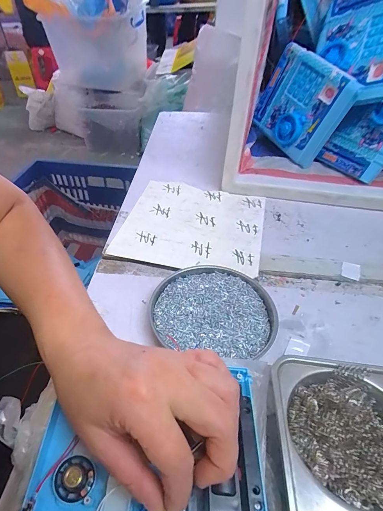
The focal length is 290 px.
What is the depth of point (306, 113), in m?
0.478
